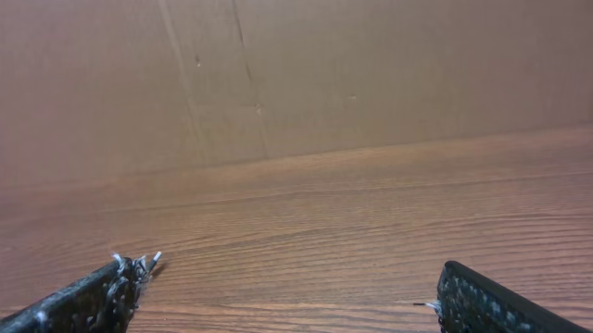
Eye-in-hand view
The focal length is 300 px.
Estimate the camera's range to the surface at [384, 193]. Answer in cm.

45.9 centimetres

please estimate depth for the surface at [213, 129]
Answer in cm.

65.1 centimetres

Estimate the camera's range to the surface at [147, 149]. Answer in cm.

69.4 centimetres

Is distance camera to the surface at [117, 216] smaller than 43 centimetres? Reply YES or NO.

NO

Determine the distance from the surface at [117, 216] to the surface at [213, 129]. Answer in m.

0.251 metres

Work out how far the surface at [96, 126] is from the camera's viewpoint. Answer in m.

0.684 metres

